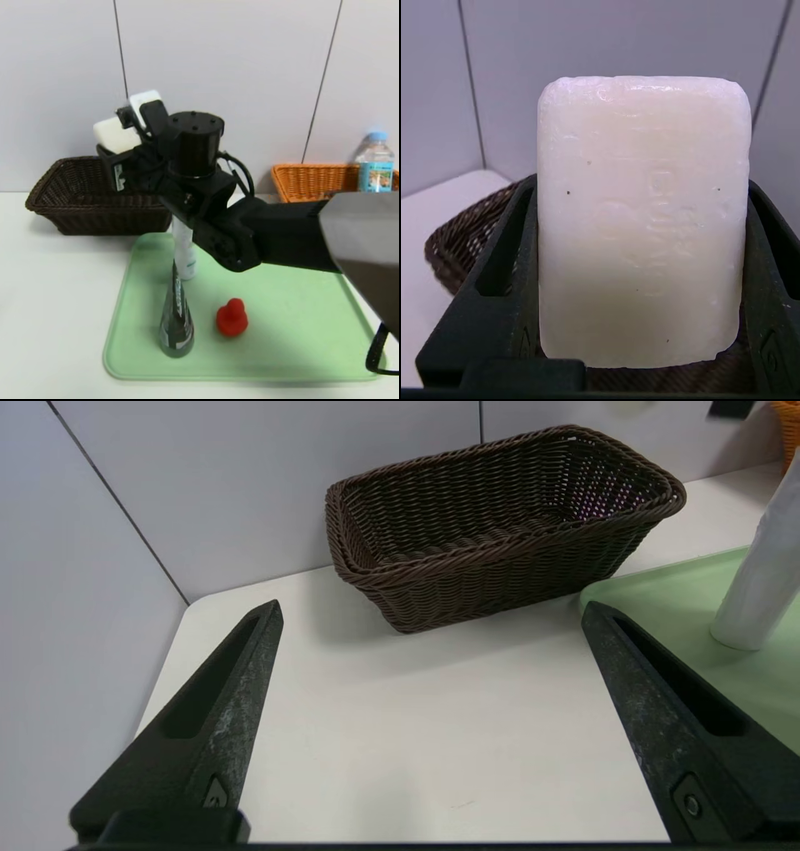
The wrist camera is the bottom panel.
the dark basket seen at x=500, y=526 length: 29 cm
